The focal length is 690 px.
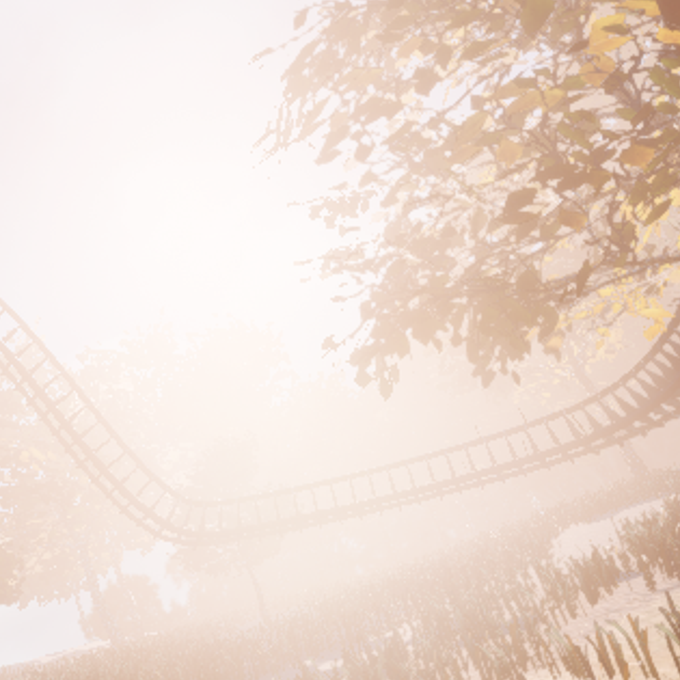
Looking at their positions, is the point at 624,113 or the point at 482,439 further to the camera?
the point at 482,439

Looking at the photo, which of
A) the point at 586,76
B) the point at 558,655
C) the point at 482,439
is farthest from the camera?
the point at 482,439

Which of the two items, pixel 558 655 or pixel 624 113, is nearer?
pixel 624 113

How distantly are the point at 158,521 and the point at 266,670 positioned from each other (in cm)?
841

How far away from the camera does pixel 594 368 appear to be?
74.6m

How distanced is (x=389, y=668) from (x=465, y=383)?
35.0m

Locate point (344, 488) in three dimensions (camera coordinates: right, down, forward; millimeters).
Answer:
(-59, 15469, 70663)

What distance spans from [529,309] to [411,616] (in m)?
16.7

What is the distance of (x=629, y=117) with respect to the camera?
11.6 metres

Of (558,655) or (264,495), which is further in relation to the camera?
(264,495)

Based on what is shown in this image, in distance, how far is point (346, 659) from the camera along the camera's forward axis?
17937 mm

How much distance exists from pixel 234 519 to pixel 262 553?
6338 mm

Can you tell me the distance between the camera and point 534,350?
80.7m

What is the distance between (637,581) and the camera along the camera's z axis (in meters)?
20.3

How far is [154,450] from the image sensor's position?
52527 mm

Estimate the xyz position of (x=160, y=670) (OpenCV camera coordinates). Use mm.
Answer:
(-7155, 13038, 25917)

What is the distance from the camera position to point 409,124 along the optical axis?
1353 cm

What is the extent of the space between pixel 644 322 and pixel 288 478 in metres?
39.1

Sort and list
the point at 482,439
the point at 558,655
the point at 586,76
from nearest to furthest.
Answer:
1. the point at 586,76
2. the point at 558,655
3. the point at 482,439

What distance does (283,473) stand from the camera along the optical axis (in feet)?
239

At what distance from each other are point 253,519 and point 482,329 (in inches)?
1174

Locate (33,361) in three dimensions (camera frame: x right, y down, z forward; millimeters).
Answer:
(-26344, 1967, 55921)

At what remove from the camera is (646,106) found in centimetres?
1108
